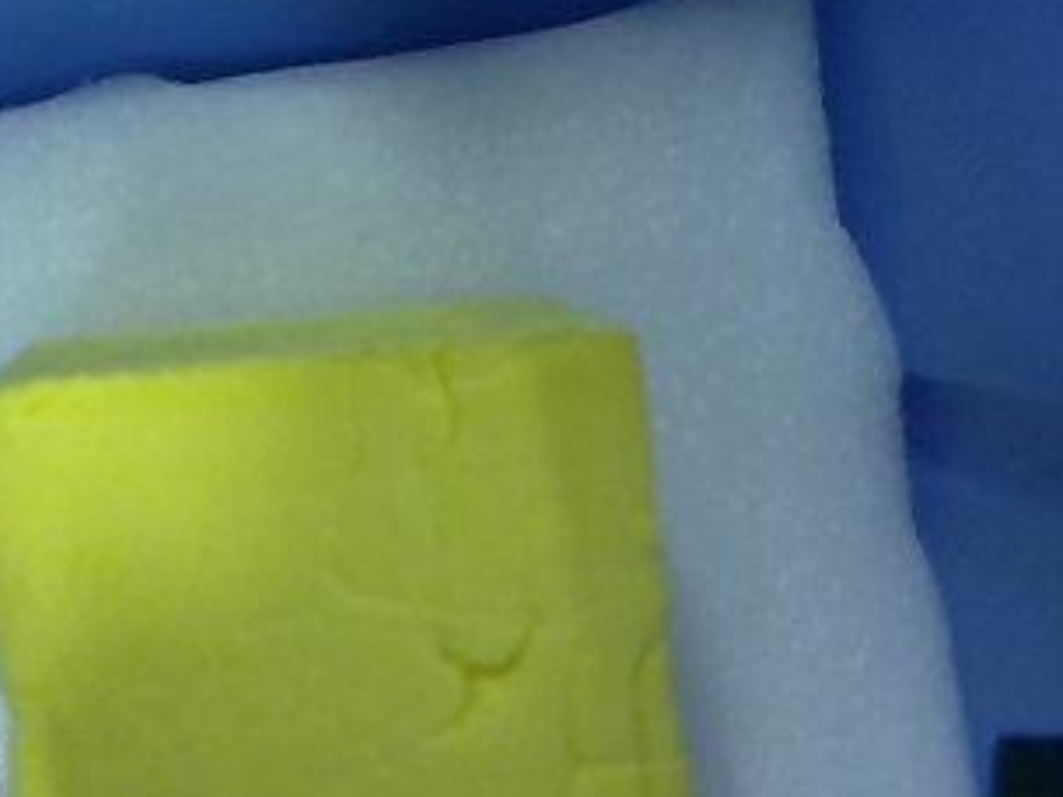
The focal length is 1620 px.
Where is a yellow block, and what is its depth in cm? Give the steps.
Pixel: (323, 575)
Endpoints: (17, 729), (667, 658)
Span in pixels = sqrt((667 - 17)**2 + (729 - 658)**2) = 654 px
Physical span ~ 5.6 cm
Distance = focal length * physical span / span in pixels = 1620 * 5.6 / 654 = 13.9 cm
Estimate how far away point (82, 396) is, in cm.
14.1
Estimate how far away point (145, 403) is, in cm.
14.1
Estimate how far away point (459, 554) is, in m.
0.14
